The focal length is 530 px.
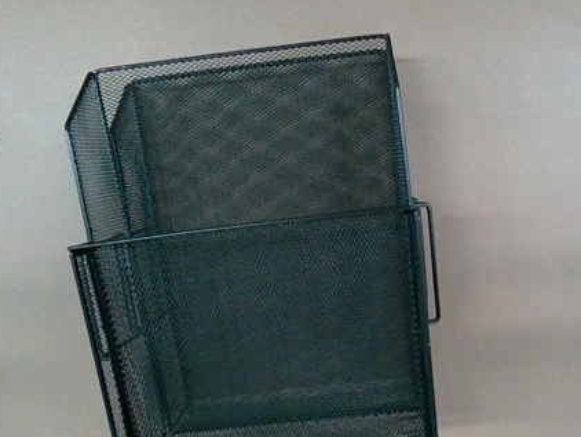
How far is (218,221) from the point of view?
53.1cm

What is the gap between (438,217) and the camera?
1.653 feet

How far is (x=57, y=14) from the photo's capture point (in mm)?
533

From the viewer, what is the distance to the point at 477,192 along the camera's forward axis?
497mm

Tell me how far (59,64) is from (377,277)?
1.190 feet

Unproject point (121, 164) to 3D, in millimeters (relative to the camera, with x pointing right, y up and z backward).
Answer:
(-144, 45, -483)

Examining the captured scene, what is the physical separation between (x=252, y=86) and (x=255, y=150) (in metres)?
0.059

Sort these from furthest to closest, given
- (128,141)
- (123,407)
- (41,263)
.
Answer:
(41,263) > (128,141) > (123,407)

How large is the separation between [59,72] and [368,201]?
1.037ft

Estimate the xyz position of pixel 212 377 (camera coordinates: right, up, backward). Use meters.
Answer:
(-0.079, -0.162, -0.542)

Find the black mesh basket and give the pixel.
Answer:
(259, 261)

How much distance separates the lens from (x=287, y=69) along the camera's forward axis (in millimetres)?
510

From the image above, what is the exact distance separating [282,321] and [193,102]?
226 mm

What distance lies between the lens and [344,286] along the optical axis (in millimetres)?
516

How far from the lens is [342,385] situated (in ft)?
1.729

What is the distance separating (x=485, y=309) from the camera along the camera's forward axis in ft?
1.659

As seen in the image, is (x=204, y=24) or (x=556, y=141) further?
(x=204, y=24)
